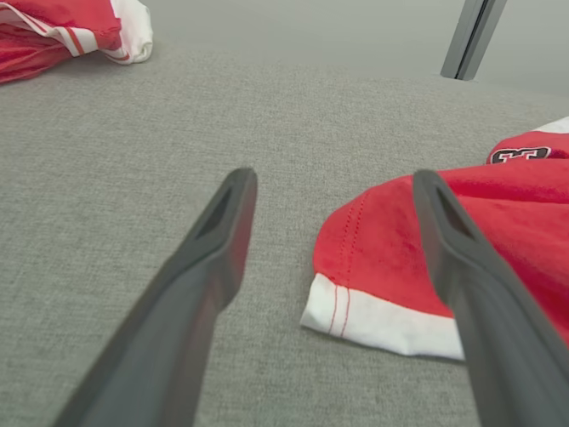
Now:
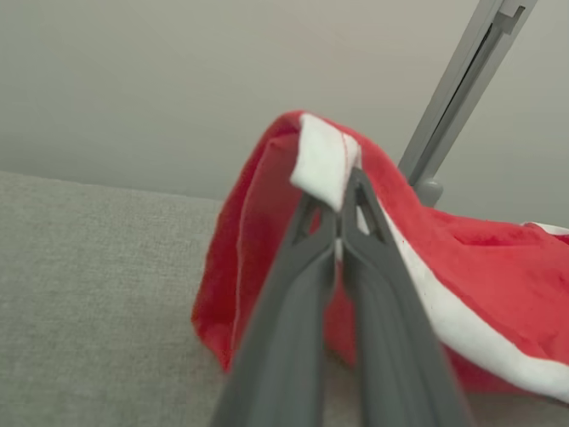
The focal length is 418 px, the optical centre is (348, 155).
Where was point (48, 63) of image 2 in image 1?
[188, 3]
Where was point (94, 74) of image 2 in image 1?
[218, 8]
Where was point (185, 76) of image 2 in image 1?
[278, 4]
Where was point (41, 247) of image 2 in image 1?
[220, 54]
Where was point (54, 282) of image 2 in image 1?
[230, 63]
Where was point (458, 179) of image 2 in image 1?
[496, 78]
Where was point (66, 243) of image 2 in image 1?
[231, 54]
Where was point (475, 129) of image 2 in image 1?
[506, 31]
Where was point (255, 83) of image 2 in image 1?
[327, 5]
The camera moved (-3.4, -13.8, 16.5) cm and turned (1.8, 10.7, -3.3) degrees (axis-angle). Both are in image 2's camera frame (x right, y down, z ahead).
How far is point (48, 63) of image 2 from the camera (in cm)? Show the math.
Match in image 1: (188, 3)
Lens distortion: small
With the camera's turn undone = (188, 3) rotated by (-1.8, -10.7, 3.3) degrees = (103, -8)
Shift in y = -8 - 63 = -71 px
Pixels from centre = -8 - 155 = -163 px
Depth = (focal length × move down - pixels from centre × move ahead) / shift = (418 × (-13.8) - (-163) × 16.5) / (-71) = (-5768.4 - (-2689.5)) / (-71) = -3078.9 / (-71) = 43.4 cm
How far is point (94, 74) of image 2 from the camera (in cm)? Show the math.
Match in image 1: (218, 8)
Lens distortion: small
With the camera's turn undone = (218, 8) rotated by (-1.8, -10.7, 3.3) degrees = (137, 2)
Shift in y = 2 - 74 = -72 px
Pixels from centre = 2 - 155 = -153 px
Depth = (focal length × move down - pixels from centre × move ahead) / shift = (418 × (-13.8) - (-153) × 16.5) / (-72) = (-5768.4 - (-2524.5)) / (-72) = -3243.9 / (-72) = 45.1 cm
